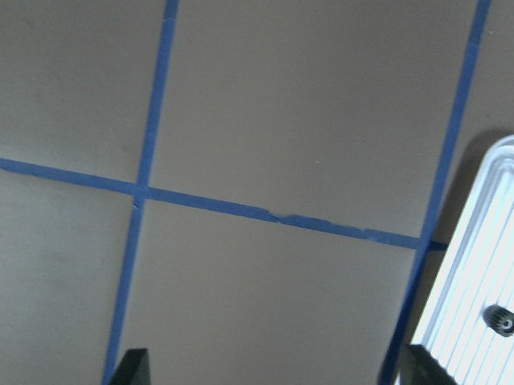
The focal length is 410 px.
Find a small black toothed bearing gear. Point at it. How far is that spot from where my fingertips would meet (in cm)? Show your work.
Where the fingertips would meet: pixel (271, 356), depth: about 16.0 cm
Small black toothed bearing gear: pixel (501, 320), depth: about 34.1 cm
Forward = object depth - fingertip depth = 34.1 - 16.0 = 18.1 cm
Right of the fingertips: about 20.3 cm
Down from the fingertips: about 3.6 cm
Total distance = sqrt(forward^2 + right^2 + down^2) = sqrt(18.1^2 + 20.3^2 + 3.6^2) = 27.4 cm
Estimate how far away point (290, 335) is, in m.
0.358
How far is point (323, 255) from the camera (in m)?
0.347
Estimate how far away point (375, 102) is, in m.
0.328
